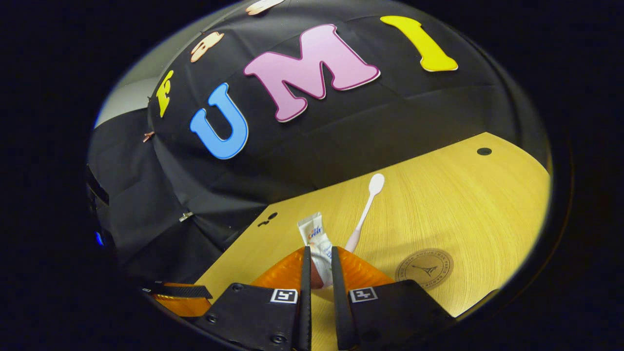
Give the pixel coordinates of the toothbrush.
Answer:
(366,207)

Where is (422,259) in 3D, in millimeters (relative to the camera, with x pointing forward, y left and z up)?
(162, -165, -135)

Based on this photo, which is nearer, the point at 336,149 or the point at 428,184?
the point at 428,184

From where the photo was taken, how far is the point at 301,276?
0.087 metres

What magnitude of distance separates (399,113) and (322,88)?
0.259 m

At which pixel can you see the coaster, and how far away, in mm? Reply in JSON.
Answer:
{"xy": [423, 269], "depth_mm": 146}

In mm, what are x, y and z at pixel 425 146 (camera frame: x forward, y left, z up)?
(441, -402, 135)

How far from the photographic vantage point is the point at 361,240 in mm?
290

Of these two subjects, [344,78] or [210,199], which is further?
[210,199]

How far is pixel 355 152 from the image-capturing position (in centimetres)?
52.9

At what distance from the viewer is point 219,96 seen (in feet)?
1.505

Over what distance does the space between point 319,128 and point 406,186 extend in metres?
0.342

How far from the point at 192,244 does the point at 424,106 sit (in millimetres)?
1446

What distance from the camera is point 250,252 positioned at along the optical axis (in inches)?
18.42

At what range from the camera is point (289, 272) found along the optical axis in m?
0.091

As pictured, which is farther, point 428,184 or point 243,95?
point 243,95

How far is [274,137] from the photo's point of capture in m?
0.552

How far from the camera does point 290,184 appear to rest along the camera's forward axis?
0.680 meters

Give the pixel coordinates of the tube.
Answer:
(317, 241)

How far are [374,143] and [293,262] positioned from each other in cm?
49.5
